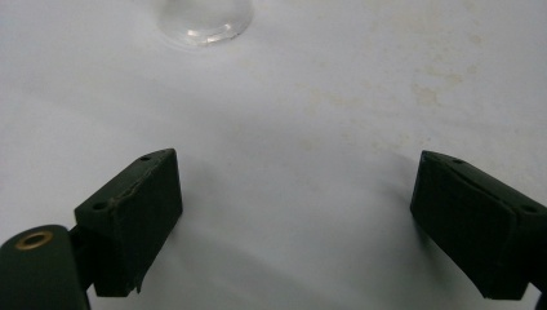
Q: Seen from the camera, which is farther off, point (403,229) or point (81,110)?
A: Point (81,110), it's more distant.
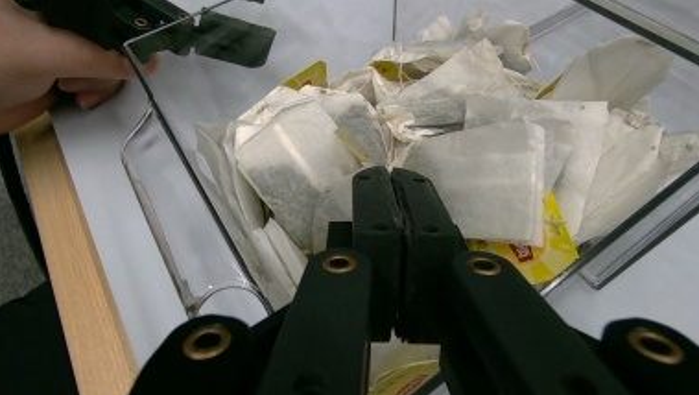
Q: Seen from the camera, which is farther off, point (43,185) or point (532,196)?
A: Point (43,185), it's more distant.
